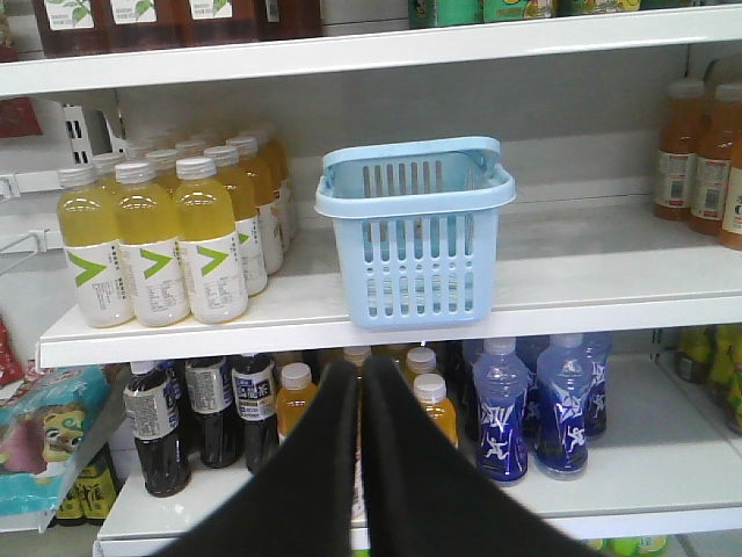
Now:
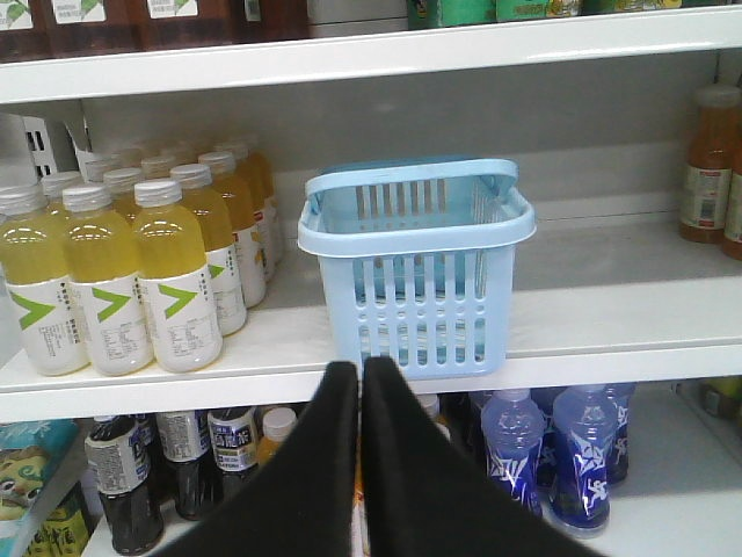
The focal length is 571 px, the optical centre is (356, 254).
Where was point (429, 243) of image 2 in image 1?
[426, 206]
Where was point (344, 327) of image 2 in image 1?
[355, 280]
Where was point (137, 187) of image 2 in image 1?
[179, 162]
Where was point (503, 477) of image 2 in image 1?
[492, 423]
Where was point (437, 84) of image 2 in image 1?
[435, 78]
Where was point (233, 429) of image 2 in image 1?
[254, 382]
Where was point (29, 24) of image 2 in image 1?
[91, 24]
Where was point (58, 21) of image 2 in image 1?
[116, 22]
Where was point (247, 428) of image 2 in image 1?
[266, 382]
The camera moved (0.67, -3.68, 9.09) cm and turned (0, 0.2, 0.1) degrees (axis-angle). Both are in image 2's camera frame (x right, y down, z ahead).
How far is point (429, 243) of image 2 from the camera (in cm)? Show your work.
Match in image 1: (426, 206)
Lens distortion: small
With the camera's turn undone = (426, 206) rotated by (0, -0.2, -0.1) degrees = (424, 206)
Shift in y = 206 − 243 = -37 px
Pixels from centre = 206 − 254 = -48 px
Depth = (focal length × move down − pixels from centre × move ahead) / shift = (571 × (-3.68) − (-48) × 9.09) / (-37) = (-2101.28 − (-436.32)) / (-37) = -1664.96 / (-37) = 45.0 cm
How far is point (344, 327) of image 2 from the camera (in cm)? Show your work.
Match in image 1: (355, 280)
Lens distortion: small
With the camera's turn undone = (355, 280) rotated by (0, -0.2, -0.1) degrees = (353, 280)
Shift in y = 280 − 327 = -47 px
Pixels from centre = 280 − 254 = 26 px
Depth = (focal length × move down − pixels from centre × move ahead) / shift = (571 × (-3.68) − 26 × 9.09) / (-47) = (-2101.28 − 236.34) / (-47) = -2337.62 / (-47) = 49.7 cm
